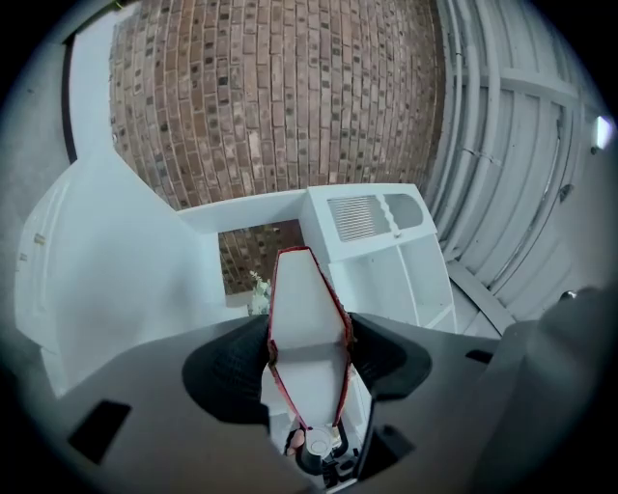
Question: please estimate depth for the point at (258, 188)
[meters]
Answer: Approximately 0.737 meters.

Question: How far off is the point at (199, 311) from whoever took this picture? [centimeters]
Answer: Depth: 43.8 centimeters.

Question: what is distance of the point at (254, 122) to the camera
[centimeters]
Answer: 54.1 centimeters from the camera.

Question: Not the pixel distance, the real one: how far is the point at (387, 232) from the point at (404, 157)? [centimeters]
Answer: approx 79.7 centimeters

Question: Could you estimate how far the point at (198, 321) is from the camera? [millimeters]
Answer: 419 millimeters, roughly.

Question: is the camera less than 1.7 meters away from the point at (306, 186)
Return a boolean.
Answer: True

